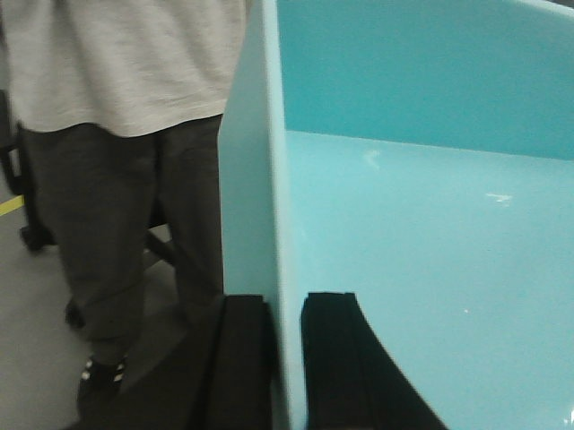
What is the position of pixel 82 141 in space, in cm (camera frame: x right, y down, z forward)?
(-28.8, -8.2, 66.4)

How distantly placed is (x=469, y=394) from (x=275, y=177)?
0.145 meters

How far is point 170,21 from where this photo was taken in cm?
62.0

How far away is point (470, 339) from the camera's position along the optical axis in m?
0.200

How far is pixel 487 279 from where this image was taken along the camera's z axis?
0.719 ft

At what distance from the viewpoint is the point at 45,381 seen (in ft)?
3.684

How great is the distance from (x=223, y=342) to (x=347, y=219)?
0.130 m

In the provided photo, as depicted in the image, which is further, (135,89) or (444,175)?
(135,89)

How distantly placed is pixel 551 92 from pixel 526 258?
0.088 m

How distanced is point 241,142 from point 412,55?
8.3cm

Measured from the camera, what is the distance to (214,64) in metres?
0.677

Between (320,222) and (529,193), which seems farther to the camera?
(529,193)

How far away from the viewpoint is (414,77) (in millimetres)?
194

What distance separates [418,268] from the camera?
209 millimetres

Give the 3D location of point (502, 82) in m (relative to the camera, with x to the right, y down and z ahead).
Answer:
(0.105, -0.053, 0.208)

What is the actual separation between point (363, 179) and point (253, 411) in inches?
6.45

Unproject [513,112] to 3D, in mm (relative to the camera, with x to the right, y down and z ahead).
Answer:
(122, -43, 232)

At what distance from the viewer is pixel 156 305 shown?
136.0 cm

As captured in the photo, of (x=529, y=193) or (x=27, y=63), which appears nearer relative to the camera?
(x=529, y=193)

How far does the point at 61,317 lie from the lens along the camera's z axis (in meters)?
1.254

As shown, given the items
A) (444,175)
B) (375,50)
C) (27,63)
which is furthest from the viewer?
(27,63)

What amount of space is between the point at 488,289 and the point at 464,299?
1.7cm

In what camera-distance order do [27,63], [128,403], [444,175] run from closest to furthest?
[128,403] → [444,175] → [27,63]
